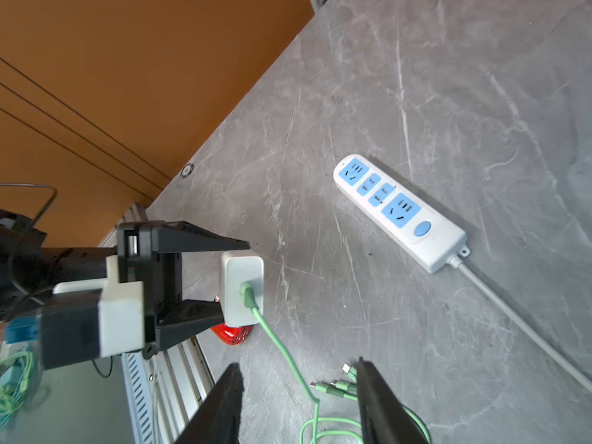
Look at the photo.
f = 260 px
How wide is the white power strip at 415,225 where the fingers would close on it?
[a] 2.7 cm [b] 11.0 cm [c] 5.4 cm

c

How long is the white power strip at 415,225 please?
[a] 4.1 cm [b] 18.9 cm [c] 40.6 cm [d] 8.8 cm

b

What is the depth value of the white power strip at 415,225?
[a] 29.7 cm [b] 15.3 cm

a

